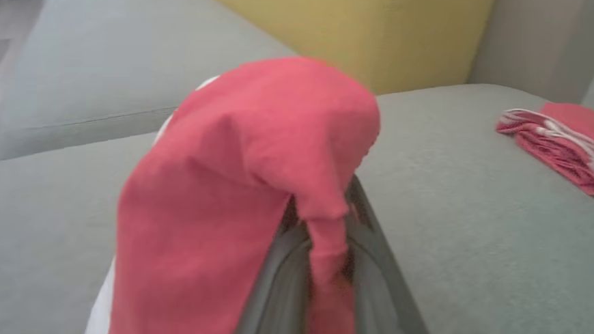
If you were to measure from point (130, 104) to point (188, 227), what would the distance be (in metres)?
0.481

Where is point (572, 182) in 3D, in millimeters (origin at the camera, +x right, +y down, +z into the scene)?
(290, 17, 323)

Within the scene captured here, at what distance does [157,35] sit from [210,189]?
713 millimetres

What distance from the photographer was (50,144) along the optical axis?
47.1cm

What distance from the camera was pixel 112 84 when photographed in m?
0.536

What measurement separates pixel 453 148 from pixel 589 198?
141 millimetres

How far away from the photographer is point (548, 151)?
0.353m

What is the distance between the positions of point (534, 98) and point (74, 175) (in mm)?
699

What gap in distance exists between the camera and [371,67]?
64.6cm

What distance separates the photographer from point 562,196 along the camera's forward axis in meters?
0.306

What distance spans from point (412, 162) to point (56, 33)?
803mm

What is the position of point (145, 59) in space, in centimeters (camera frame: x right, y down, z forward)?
(-26.7, -19.0, 60.1)

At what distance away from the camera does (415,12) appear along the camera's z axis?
579 mm

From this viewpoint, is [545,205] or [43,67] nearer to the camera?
[545,205]

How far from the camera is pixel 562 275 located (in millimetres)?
233

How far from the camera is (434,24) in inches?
24.03

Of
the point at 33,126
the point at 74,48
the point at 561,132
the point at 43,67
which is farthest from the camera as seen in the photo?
the point at 74,48

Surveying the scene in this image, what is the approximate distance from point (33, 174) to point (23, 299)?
0.490ft

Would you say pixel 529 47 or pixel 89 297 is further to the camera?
pixel 529 47

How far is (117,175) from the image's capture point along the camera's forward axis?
0.311 m

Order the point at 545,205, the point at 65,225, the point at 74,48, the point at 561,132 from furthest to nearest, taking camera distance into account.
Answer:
the point at 74,48 > the point at 561,132 > the point at 545,205 > the point at 65,225

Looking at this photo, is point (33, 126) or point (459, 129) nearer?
point (459, 129)

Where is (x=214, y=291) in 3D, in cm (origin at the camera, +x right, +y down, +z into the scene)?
(-2.4, 3.8, 10.4)
